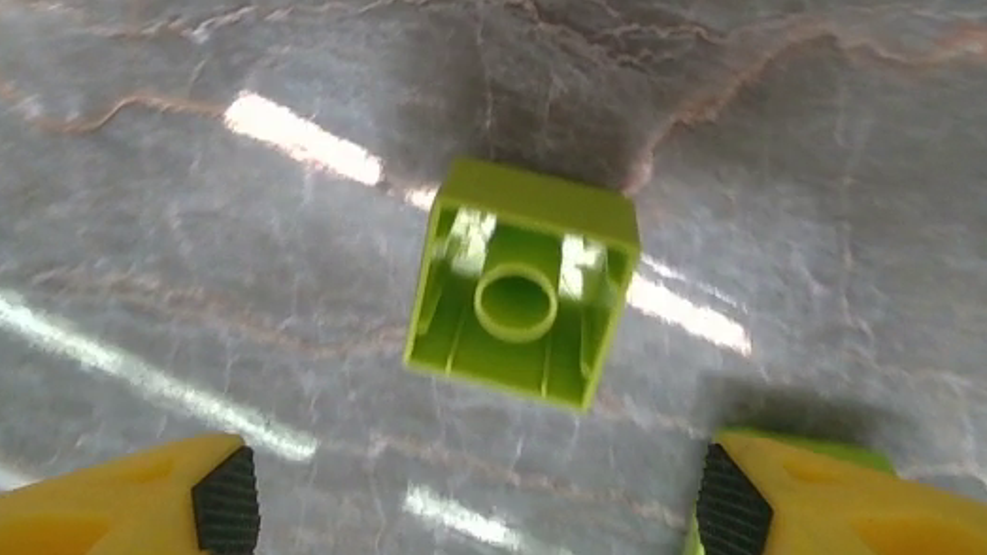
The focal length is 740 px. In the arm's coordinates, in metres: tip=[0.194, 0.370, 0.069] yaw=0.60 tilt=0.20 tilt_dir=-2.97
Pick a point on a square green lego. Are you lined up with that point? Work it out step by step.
Square green lego: pixel (519, 287)
Spot straight below the gripper: (507, 347)
Offset right in the image ≈ 0.001 m
Offset up in the image ≈ 0.008 m
Image right, in the arm's axes = (cos(yaw), sin(yaw)) = (cos(0.60), sin(0.60)) = (0.825, 0.565)
Image up, in the arm's axes = (-sin(yaw), cos(yaw)) = (-0.565, 0.825)
Move = offset right × image right + offset up × image up = 0.001 × (0.825, 0.565) + 0.008 × (-0.565, 0.825) = (-0.004, 0.007) m
Goal = tip + move = (0.194, 0.370) + (-0.004, 0.007) = (0.190, 0.377) m
Distance to move = √((-0.004)² + 0.007²) = 0.008 m
Lined up (within 0.02 m)? 0.008 < 0.02, so yes
